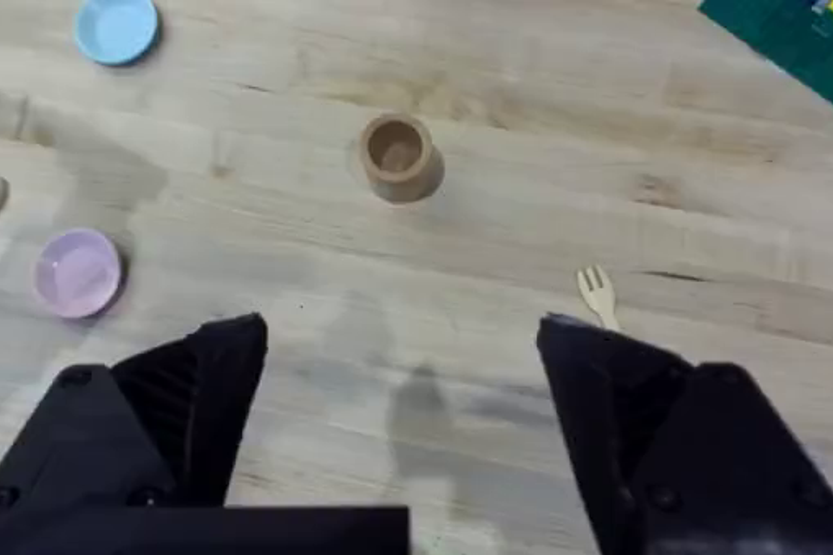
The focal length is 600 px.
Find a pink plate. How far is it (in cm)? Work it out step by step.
Location: (77, 264)
Edge pixels: (77, 230), (77, 316)
Size in pixels = 316 - 230 = 86 px
Real size ≈ 7.7 cm
Distance = focal length * real size / size in pixels = 600 * 7.7 / 86 = 53.7 cm
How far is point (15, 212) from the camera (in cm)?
54.6
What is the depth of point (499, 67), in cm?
53.9
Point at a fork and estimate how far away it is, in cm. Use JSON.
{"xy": [594, 280], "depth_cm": 50.3}
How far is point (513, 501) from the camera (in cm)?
48.3
